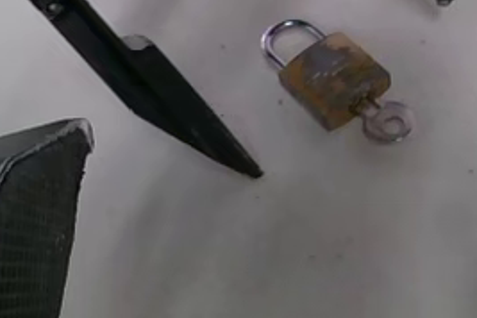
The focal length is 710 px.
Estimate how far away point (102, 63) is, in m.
0.17
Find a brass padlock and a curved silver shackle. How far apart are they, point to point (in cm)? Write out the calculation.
Brass padlock: at (334, 77), depth ≈ 19.6 cm
Curved silver shackle: at (277, 29), depth ≈ 21.6 cm
Difference across the image ≈ 2.2 cm
Depth difference = 21.6 − 19.6 = 2.0 cm
Distance = √(difference across the image² + depth difference²) = √(2.2² + 2.0²) = 3.0 cm
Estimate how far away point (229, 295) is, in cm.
16.9
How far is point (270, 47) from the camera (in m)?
0.21
